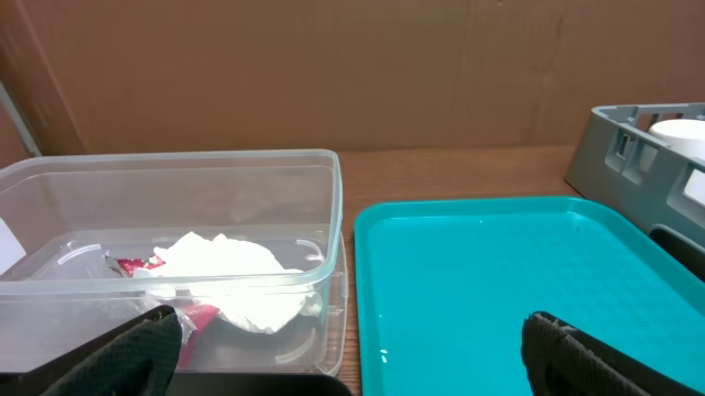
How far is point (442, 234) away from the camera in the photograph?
1.320 feet

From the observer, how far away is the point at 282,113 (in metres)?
0.58

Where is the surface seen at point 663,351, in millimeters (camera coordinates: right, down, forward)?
(236, 116, 269)

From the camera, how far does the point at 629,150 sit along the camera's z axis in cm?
40.1

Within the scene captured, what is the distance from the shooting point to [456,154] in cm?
60.1

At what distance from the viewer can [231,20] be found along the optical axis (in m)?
0.51

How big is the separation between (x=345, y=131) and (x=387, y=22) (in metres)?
0.18

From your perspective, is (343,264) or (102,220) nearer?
(343,264)

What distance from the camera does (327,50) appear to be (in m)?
0.54

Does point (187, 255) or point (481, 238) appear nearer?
point (187, 255)

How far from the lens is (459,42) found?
0.54 m

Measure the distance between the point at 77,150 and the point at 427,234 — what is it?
0.61 m

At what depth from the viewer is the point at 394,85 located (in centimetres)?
56.5

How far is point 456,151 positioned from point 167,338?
578 millimetres

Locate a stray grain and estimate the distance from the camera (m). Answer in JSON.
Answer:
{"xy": [382, 354], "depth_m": 0.271}

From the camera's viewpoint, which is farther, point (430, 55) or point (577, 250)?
point (430, 55)

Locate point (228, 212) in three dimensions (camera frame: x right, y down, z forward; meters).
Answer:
(-0.137, 0.015, 0.392)

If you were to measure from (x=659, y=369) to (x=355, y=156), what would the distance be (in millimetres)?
450
